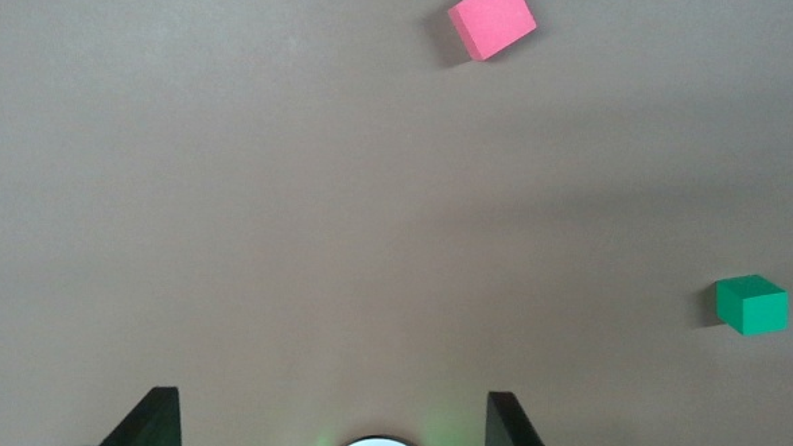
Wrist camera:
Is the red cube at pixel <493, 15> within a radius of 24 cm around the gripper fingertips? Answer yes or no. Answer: No.
